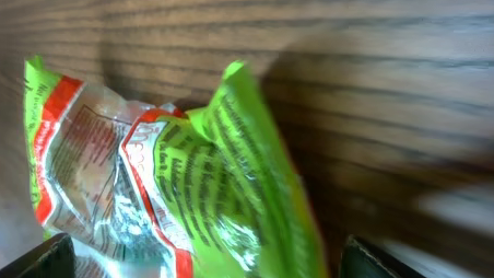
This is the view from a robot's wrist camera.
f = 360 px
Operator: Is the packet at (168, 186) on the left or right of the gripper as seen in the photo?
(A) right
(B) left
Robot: B
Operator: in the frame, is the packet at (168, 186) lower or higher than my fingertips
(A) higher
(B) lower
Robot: A
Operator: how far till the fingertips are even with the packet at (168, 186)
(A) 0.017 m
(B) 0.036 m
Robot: A
